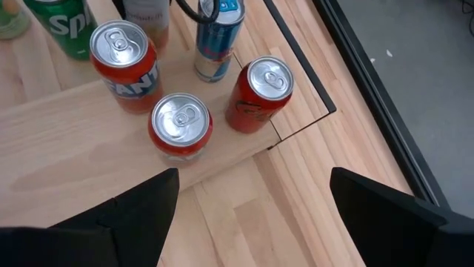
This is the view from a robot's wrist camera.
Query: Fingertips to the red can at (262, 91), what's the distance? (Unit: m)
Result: about 0.166 m
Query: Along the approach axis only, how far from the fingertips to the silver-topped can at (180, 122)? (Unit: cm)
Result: about 12.7 cm
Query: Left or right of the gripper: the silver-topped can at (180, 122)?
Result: left
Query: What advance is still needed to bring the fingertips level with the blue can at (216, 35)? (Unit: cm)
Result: about 20.5 cm
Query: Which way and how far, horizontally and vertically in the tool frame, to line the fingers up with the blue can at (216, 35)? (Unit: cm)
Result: 3.3 cm to the left, 6.5 cm up
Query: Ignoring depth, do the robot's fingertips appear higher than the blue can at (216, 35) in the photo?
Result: no
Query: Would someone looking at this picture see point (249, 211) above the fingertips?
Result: no
